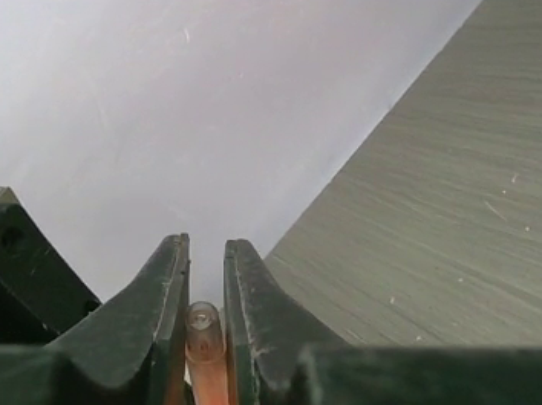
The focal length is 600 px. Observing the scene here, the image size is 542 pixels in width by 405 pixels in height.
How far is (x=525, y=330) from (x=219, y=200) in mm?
434

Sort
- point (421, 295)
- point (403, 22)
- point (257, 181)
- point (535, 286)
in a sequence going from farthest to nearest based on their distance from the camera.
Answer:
1. point (403, 22)
2. point (257, 181)
3. point (421, 295)
4. point (535, 286)

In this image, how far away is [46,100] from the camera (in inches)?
26.33

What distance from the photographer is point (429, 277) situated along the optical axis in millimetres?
565

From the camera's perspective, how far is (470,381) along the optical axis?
34 millimetres

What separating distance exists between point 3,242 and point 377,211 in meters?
0.54

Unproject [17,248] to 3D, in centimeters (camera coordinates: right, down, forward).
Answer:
(-6.9, 1.3, 15.9)

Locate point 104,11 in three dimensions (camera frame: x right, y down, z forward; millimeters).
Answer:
(-193, -223, 676)

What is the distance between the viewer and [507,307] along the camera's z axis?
497 millimetres

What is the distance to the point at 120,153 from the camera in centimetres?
72.6

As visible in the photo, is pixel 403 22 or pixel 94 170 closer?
pixel 94 170

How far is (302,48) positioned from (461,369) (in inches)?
31.82

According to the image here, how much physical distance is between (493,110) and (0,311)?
23.38 inches

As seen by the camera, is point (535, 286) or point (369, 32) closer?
point (535, 286)

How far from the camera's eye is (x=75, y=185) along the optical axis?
2.326ft

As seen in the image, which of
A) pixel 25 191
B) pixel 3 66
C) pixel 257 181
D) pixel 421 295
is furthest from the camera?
pixel 257 181

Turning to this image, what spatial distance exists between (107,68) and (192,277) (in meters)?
0.30

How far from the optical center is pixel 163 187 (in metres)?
0.76

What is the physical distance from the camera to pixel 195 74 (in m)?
0.75

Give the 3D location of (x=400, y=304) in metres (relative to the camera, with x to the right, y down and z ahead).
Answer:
(0.117, 0.093, 0.566)

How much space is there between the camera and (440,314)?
533mm

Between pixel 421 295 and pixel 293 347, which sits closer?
pixel 293 347

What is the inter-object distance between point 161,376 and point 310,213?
0.67 meters
